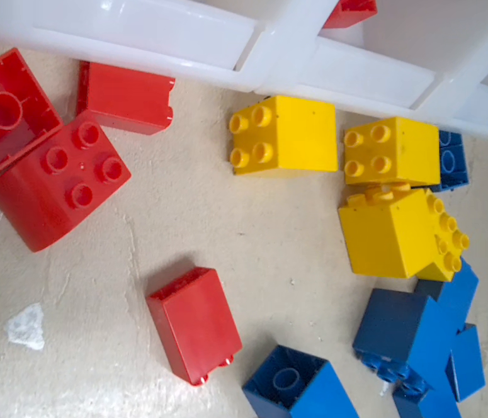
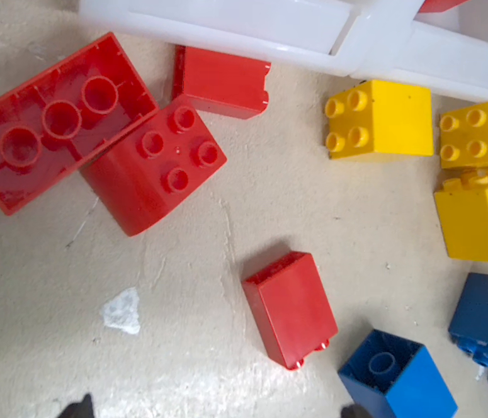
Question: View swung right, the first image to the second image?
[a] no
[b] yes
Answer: [a]

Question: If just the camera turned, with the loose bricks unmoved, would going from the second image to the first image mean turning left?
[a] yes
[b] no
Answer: [b]

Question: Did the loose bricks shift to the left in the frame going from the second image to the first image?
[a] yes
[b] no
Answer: [a]

